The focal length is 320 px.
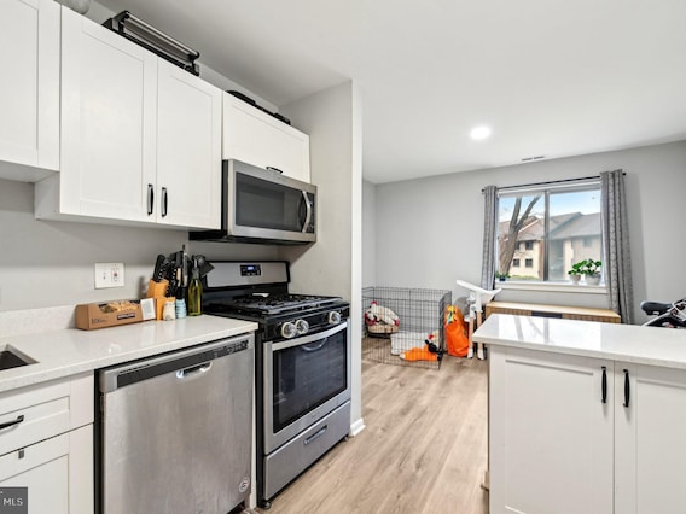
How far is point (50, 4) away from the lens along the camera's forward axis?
1179 millimetres

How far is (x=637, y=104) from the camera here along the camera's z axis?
2722 millimetres

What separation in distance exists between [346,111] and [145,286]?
1.73m

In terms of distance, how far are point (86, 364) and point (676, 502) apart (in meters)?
2.10

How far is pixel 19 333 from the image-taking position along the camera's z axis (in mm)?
1319

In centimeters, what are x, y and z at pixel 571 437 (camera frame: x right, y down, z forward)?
(92, 73, 135)

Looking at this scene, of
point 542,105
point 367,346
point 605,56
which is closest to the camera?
point 605,56

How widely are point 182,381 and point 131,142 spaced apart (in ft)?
3.54

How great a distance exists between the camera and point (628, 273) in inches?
145

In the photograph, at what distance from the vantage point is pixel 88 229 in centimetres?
156

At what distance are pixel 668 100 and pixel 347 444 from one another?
142 inches

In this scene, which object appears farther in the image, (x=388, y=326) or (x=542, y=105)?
(x=388, y=326)

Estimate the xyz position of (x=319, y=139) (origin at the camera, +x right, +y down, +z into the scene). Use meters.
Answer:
(-0.18, -0.87, 2.40)

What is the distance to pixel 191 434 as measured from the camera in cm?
128

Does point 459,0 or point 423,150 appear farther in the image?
point 423,150

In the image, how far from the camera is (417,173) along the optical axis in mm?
4804

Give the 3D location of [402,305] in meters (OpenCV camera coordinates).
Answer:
(0.94, 0.78, 5.17)

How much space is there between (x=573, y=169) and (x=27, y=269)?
5105mm

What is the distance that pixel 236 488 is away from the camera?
4.83ft

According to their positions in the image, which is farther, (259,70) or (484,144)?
(484,144)

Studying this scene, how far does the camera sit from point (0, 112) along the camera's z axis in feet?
3.51

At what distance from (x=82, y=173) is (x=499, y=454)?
7.06 feet

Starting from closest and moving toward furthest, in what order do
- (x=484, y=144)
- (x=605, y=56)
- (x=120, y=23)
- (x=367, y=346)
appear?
(x=120, y=23)
(x=605, y=56)
(x=484, y=144)
(x=367, y=346)
